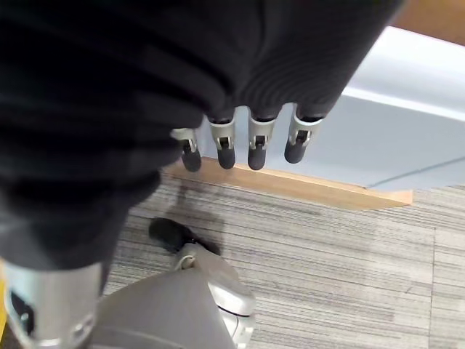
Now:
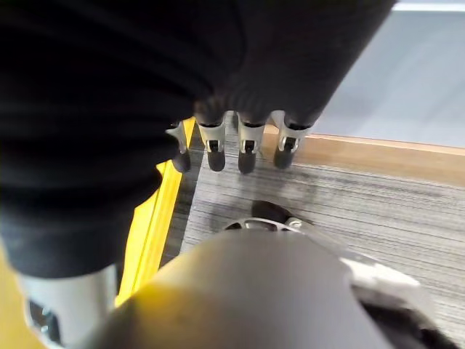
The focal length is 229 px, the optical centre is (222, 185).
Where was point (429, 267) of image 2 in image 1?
[309, 279]
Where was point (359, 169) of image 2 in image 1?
[256, 189]
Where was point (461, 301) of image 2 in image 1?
[334, 307]
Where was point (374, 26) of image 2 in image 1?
on the gripper
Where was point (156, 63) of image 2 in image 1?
on the gripper
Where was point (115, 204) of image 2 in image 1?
on the gripper
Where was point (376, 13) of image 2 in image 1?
on the gripper
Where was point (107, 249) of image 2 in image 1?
on the gripper
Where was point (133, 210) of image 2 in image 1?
on the gripper
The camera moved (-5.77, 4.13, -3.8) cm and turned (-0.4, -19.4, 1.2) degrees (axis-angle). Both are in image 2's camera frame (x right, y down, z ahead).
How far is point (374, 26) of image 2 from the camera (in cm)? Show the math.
Match in image 1: it moves with the camera, so can't triangulate
Depth ≈ 5.9 cm
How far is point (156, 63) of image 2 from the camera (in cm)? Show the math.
Match in image 1: it moves with the camera, so can't triangulate
Depth ≈ 5.6 cm
